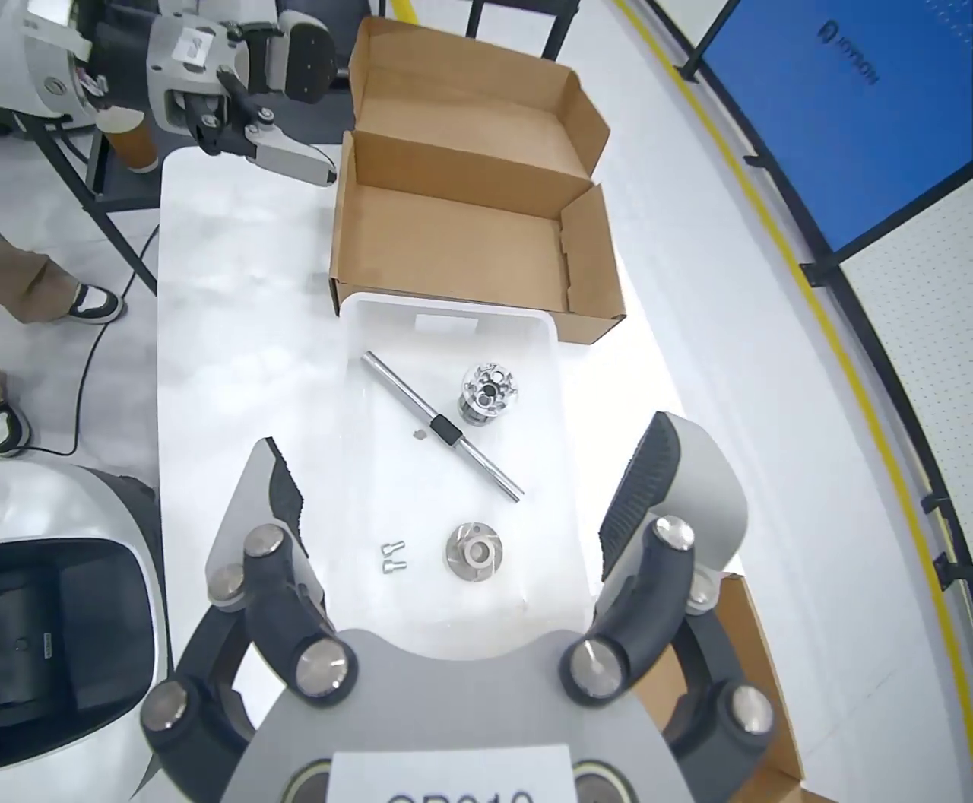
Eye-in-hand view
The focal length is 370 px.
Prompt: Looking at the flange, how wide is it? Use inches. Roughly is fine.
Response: About 2 inches, judging by the image.

